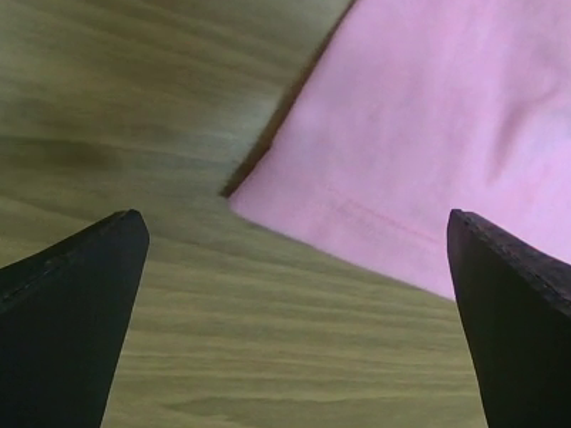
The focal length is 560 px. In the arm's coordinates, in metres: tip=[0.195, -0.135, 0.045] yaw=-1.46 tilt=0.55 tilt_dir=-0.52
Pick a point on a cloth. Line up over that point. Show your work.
Cloth: pixel (546, 68)
Spot straight below the gripper: (258, 162)
Gap right in the image ≈ 0.109 m
Gap up in the image ≈ 0.021 m
Image right, in the arm's axes = (cos(yaw), sin(yaw)) = (cos(-1.46), sin(-1.46)) = (0.111, -0.994)
Image up, in the arm's axes = (-sin(yaw), cos(yaw)) = (0.994, 0.111)
Move = gap right * image right + gap up * image up = 0.109 * (0.111, -0.994) + 0.021 * (0.994, 0.111) = (0.033, -0.106) m
New position = tip + move = (0.195, -0.135) + (0.033, -0.106) = (0.228, -0.241) m
Distance to move = sqrt(0.033^2 + (-0.106)^2) = 0.111 m
Lined up before moving (within 0.02 m)? 0.111 >= 0.02, so no
